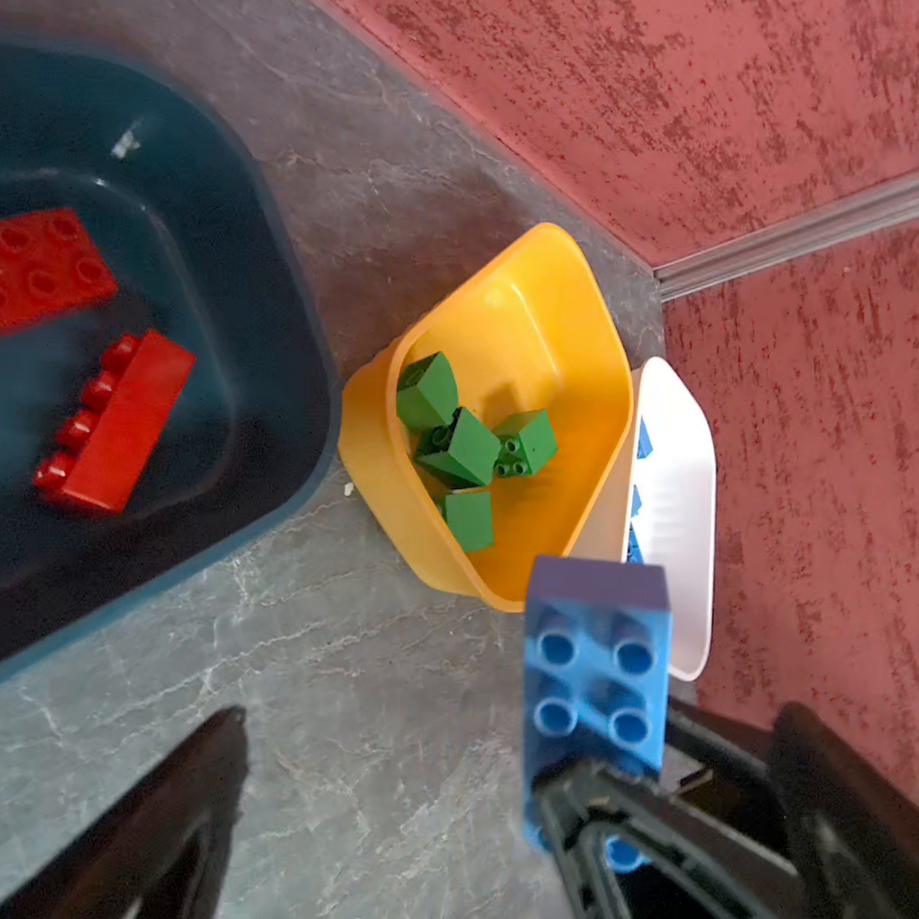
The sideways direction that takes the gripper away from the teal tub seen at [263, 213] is right.
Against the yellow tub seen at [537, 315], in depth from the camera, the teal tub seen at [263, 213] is closer.
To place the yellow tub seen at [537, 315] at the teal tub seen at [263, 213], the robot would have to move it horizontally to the left in the image.
